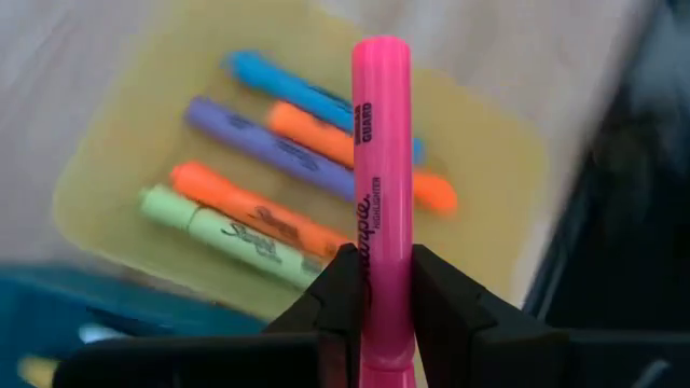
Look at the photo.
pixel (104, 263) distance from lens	18.6 centimetres.
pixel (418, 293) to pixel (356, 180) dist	3.4 centimetres.
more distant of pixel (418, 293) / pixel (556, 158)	Pixel (556, 158).
